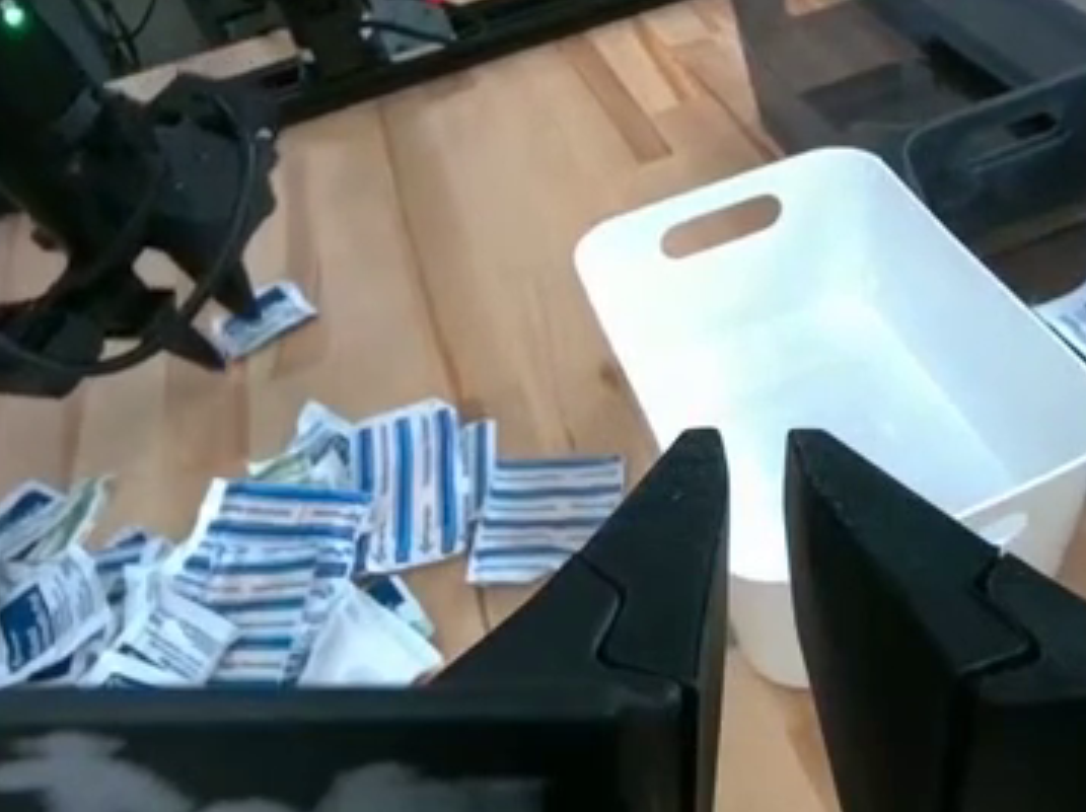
Q1. Tell me how wide the blue-striped packet seen at (406, 454) is. Use m. Round it. Tell me briefly.
A1. 0.04 meters or so.

